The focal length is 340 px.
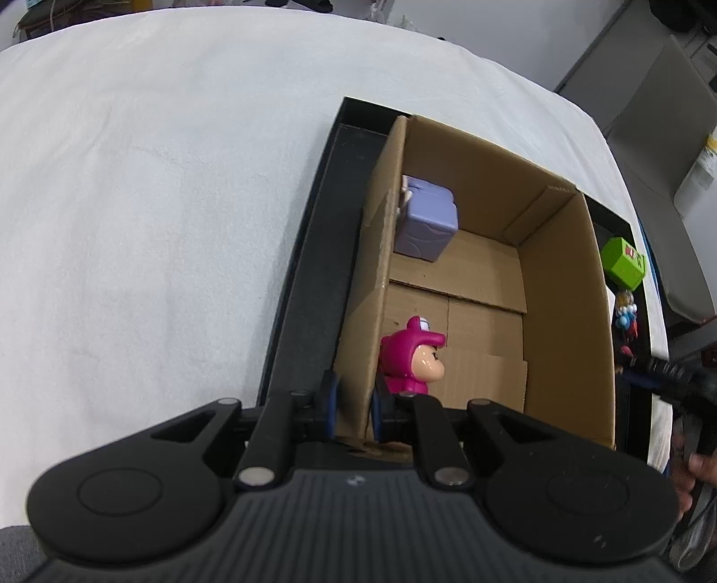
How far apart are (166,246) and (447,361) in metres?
0.213

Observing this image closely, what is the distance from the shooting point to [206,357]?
19.7 centimetres

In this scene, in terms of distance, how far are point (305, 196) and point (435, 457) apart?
228mm

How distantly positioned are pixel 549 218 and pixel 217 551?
11.11 inches

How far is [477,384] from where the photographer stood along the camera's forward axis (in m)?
0.215

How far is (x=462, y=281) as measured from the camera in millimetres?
243

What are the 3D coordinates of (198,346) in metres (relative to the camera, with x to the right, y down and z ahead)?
(-0.100, 0.030, 0.198)

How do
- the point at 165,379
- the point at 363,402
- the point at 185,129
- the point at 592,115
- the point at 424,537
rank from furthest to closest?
the point at 592,115
the point at 185,129
the point at 165,379
the point at 363,402
the point at 424,537

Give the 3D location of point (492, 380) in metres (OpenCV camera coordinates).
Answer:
(0.098, 0.057, 0.219)

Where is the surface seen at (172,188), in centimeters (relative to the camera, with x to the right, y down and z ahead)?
(-14.7, -9.1, 23.3)

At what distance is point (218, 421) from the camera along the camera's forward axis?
0.254 feet

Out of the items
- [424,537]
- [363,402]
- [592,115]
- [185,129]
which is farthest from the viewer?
[592,115]

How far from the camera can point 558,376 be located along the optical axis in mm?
192

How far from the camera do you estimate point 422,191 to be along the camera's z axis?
0.216 meters

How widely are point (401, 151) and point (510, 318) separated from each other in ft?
0.515

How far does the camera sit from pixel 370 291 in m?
0.150

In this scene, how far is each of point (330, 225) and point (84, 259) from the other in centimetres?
20.0

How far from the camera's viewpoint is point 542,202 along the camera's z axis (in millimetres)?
219

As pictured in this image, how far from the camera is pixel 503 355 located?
0.232 meters

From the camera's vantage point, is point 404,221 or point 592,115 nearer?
point 404,221

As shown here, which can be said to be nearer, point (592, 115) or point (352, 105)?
point (352, 105)

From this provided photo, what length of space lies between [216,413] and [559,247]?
24.4cm

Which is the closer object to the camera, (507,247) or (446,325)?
(446,325)
